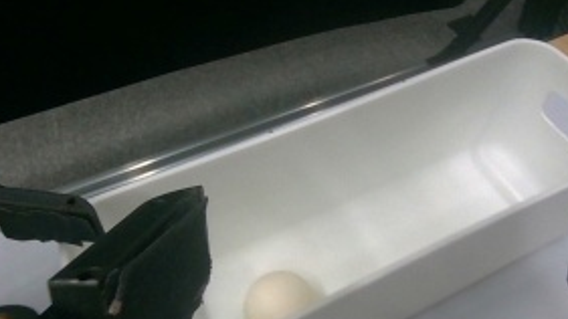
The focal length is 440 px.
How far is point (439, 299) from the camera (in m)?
0.258
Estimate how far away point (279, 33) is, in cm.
120.5
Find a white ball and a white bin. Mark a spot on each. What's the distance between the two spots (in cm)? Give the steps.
White ball: pixel (281, 293), depth ≈ 23.3 cm
White bin: pixel (395, 192), depth ≈ 31.1 cm
Difference across the image ≈ 8.6 cm
Depth difference = 31.1 - 23.3 = 7.8 cm
Total distance = √(difference across the image² + depth difference²) = √(8.6² + 7.8²) = 11.6 cm
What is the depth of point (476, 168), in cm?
32.3
